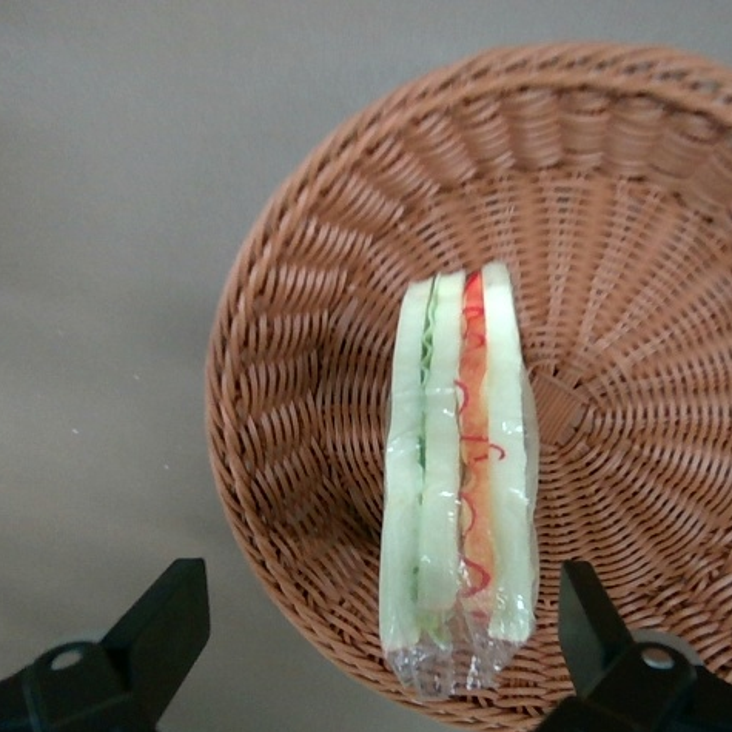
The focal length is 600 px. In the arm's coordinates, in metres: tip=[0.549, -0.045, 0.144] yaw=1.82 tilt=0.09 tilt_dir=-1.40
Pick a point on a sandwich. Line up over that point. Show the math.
Sandwich: pixel (458, 492)
Spot straight below the gripper: (404, 520)
Error right in the picture ≈ 0.017 m
Error up in the picture ≈ 0.008 m
Picture right, in the arm's axes = (cos(yaw), sin(yaw)) = (cos(1.82), sin(1.82)) = (-0.247, 0.969)
Picture up, in the arm's axes = (-sin(yaw), cos(yaw)) = (-0.969, -0.247)
Move = error right * picture right + error up * picture up = 0.017 * (-0.247, 0.969) + 0.008 * (-0.969, -0.247) = (-0.012, 0.014) m
Goal = tip + move = (0.549, -0.045) + (-0.012, 0.014) = (0.537, -0.031) m
Distance to move = sqrt((-0.012)^2 + 0.014^2) = 0.018 m
Lined up to begin with (within 0.02 m)? 0.018 < 0.02, so yes
